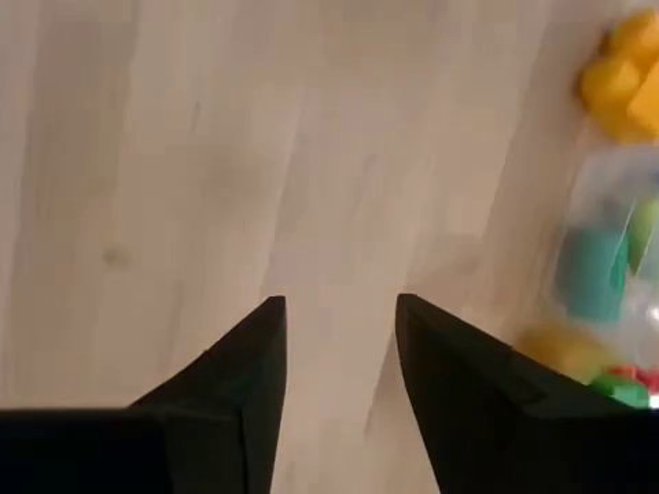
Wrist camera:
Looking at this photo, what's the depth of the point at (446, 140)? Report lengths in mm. 287 mm
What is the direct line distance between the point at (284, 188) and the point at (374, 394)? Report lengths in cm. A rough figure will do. 16 cm
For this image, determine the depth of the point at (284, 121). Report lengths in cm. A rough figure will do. 26 cm
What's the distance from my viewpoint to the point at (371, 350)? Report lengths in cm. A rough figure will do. 31 cm
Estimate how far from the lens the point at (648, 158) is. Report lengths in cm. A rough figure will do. 33 cm
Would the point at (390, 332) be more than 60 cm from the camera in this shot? no
